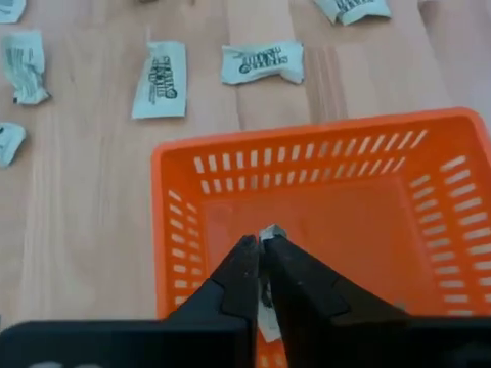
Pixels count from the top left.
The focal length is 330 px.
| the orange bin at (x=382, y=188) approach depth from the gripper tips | 89 mm |
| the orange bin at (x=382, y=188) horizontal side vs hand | right |
